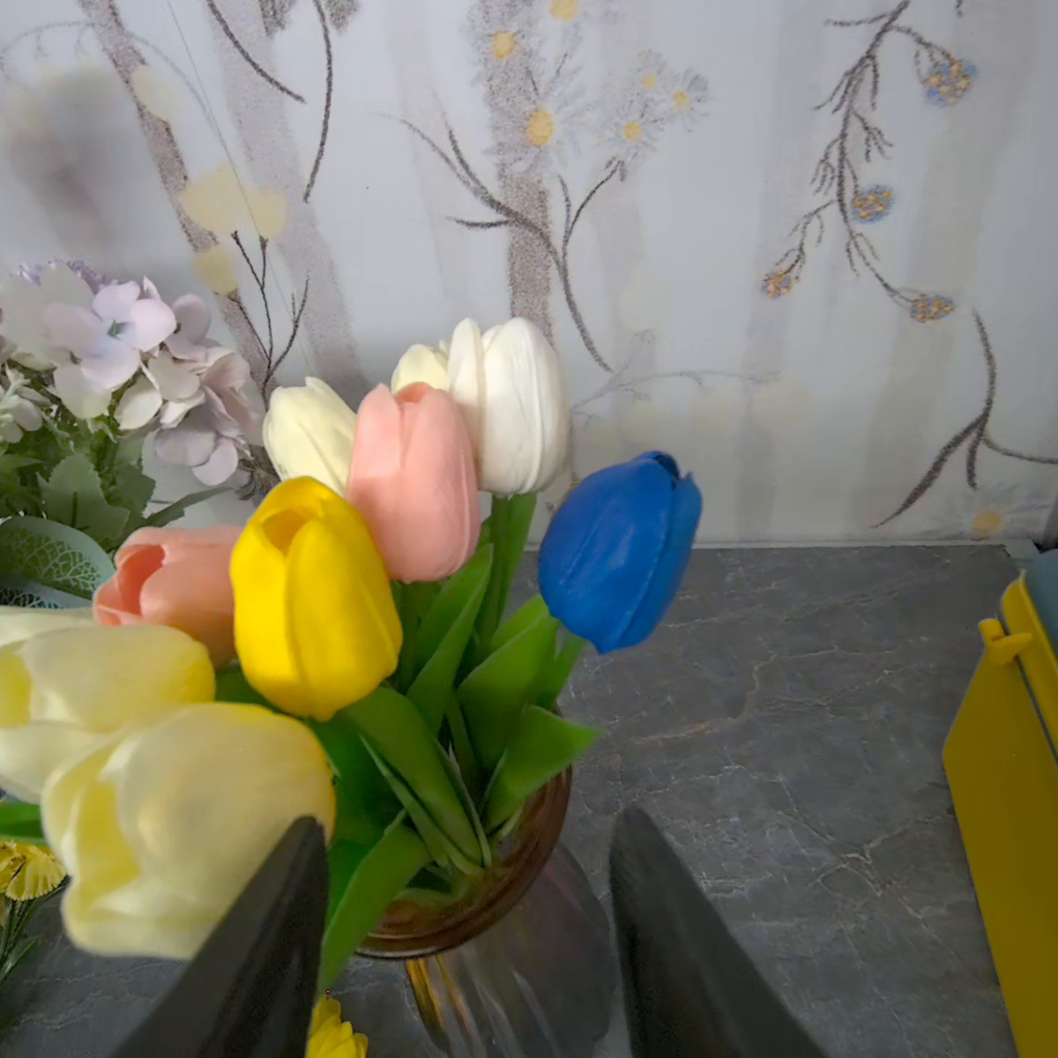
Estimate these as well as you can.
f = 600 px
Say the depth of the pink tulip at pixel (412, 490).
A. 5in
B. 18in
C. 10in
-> A.
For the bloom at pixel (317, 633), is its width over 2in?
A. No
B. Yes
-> A.
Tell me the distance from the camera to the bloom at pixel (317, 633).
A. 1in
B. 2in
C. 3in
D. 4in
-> D.
